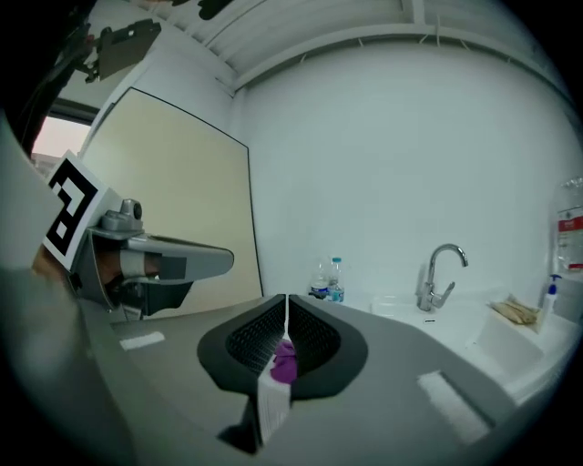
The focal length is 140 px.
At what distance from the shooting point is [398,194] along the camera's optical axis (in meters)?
0.507

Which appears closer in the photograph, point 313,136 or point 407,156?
point 407,156

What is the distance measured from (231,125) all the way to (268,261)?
1424 millimetres

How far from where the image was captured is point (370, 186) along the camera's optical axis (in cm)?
57.0

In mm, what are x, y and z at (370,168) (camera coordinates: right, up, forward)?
(377, 294, 573)

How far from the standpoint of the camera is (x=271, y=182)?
849 mm

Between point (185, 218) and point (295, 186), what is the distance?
23.45 inches

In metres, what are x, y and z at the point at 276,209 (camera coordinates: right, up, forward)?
(-0.088, 0.122, 0.811)

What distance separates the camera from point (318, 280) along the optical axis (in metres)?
0.510

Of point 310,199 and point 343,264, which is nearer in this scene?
point 343,264

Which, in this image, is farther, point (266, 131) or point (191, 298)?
point (266, 131)

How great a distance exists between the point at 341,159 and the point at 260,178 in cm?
53.2

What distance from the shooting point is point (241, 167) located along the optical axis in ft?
3.040

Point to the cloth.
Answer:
(284,364)

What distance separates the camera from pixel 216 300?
0.560 metres

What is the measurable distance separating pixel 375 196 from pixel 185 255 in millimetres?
680

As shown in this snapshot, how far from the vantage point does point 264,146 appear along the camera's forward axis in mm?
920

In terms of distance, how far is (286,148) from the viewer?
2.688 feet
